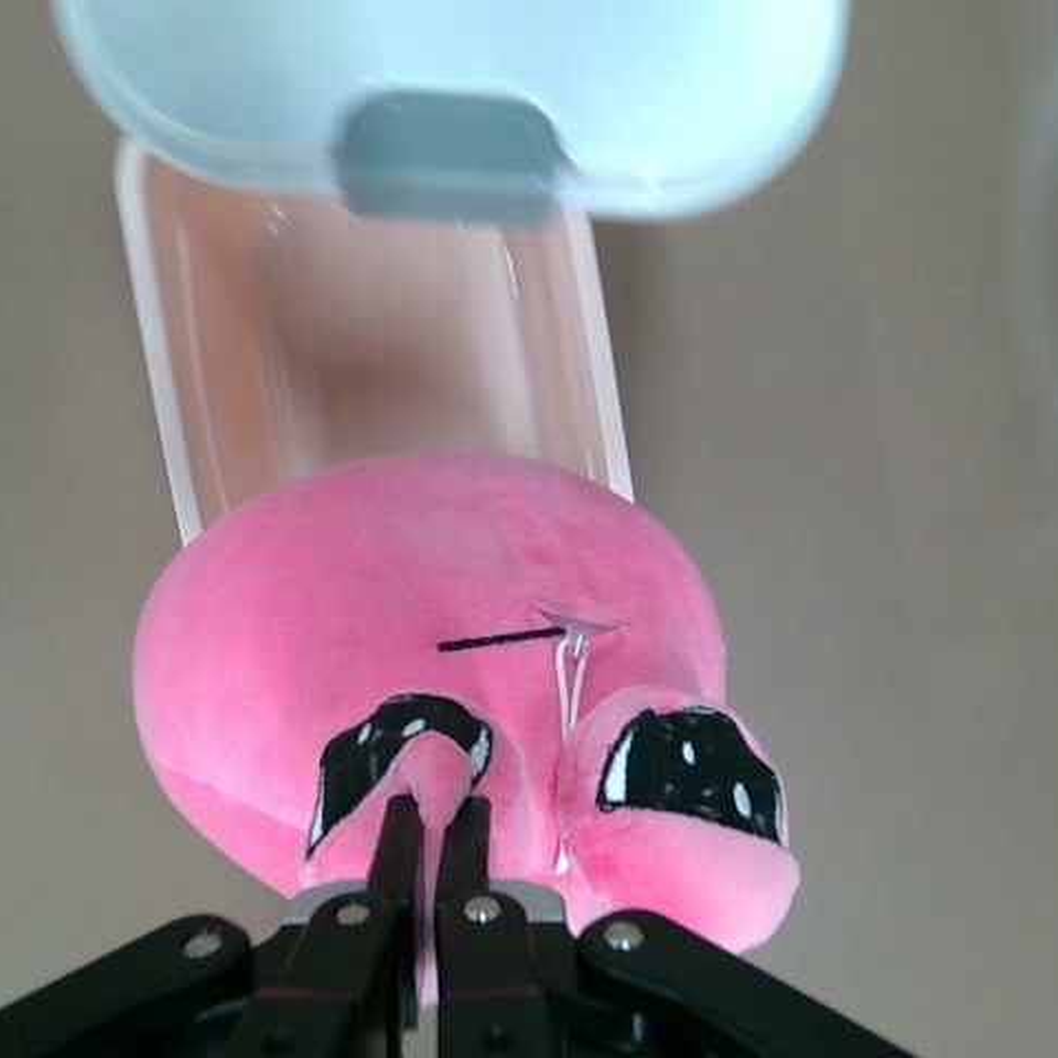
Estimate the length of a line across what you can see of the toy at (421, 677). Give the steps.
True size ≈ 15.6 cm
Opposite edges: (138, 642), (737, 718)
Size in the image = √((737 - 138)² + (718 - 642)²) = 604 px
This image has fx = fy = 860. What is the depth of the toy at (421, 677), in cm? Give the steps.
Depth = focal length · true size / size in the image = 860 · 15.6 / 604 = 22.2 cm
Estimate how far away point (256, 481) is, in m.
0.543
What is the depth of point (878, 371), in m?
0.587
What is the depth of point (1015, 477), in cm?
59.4
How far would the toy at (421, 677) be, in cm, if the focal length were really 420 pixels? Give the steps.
Depth = focal length · true size / size in the image = 420 · 15.6 / 604 = 10.8 cm
